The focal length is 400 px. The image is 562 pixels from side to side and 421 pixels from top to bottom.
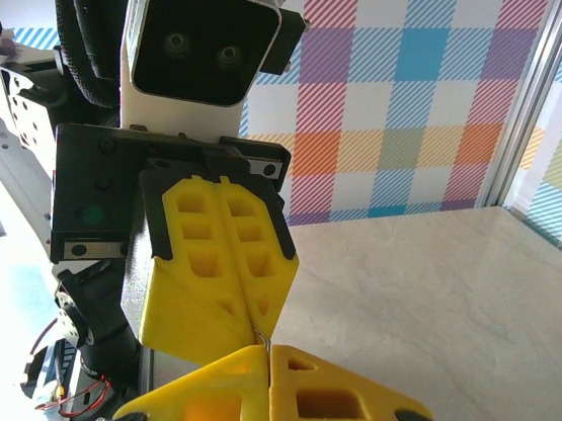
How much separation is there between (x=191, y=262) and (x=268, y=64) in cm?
7.8

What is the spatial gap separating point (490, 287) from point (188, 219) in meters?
0.631

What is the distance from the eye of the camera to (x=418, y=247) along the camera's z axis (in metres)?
0.713

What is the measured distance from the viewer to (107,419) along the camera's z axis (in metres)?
0.405

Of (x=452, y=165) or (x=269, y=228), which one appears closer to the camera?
(x=269, y=228)

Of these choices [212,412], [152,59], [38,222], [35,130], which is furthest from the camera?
[38,222]

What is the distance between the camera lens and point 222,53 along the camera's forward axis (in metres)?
0.134

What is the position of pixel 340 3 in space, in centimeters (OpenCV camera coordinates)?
(9.2, -31.9, 62.2)

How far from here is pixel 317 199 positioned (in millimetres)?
807

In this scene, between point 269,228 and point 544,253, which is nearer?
point 269,228

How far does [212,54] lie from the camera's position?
133 millimetres

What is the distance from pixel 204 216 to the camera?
128mm

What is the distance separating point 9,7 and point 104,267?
0.405 meters

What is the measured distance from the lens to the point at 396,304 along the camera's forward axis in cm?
58.8

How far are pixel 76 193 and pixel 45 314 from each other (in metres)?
0.484

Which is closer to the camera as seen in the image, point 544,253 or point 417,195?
point 544,253

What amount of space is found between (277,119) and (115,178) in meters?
0.570

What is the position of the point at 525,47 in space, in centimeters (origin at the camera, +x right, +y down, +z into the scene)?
(44.2, -29.7, 74.4)

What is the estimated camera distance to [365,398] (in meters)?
0.067

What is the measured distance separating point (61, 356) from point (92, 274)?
0.546ft

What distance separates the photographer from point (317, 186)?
791 millimetres

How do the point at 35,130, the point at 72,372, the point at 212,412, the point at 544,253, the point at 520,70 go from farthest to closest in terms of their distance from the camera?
the point at 520,70 → the point at 544,253 → the point at 72,372 → the point at 35,130 → the point at 212,412

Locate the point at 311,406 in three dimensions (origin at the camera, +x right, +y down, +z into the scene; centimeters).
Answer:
(0.6, 3.6, 7.2)
